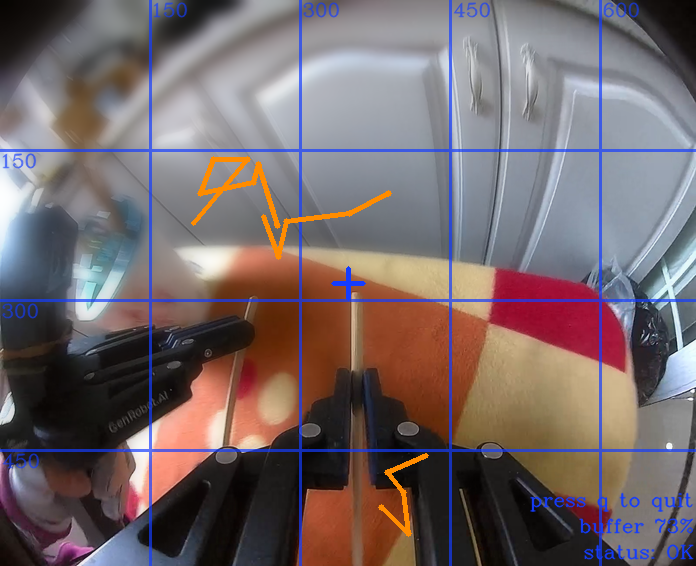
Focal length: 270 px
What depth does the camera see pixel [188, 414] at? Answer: 8.3 inches.
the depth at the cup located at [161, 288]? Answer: 7.6 inches.
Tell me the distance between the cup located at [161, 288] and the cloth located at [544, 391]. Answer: 12.1 inches.
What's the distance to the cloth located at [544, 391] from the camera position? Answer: 5.4 inches.
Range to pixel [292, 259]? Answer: 9.8 inches.
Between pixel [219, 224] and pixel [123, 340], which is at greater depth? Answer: Pixel [219, 224].
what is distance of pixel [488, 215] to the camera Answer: 16.5 inches.
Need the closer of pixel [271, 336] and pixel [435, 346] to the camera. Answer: Pixel [435, 346].
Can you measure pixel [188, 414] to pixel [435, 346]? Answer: 9.1 inches.
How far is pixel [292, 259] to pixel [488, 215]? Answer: 14.6 inches.
